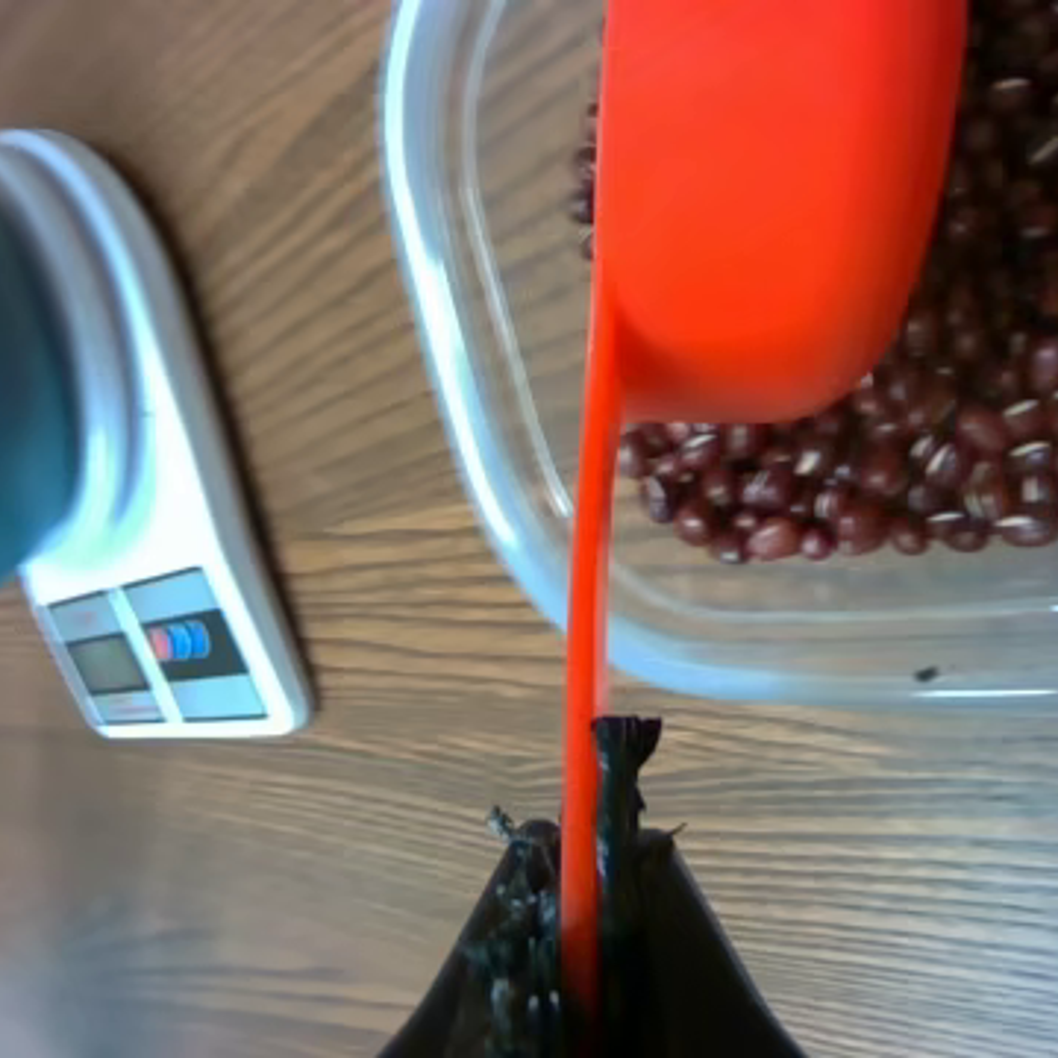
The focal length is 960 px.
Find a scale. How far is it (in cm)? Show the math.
Position in the image: (160, 615)
Endpoints: (1, 134), (200, 737)
Size in pixels = sqrt((200 - 1)**2 + (737 - 134)**2) = 635 px
True size ~ 21.1 cm
Distance from the camera = focal length * true size / size in pixels = 960 * 21.1 / 635 = 31.9 cm
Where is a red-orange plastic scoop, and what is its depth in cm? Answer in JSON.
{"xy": [780, 101], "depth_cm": 9.1}
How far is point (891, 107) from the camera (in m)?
0.092
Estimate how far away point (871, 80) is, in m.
0.090
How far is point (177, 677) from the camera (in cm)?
34.2
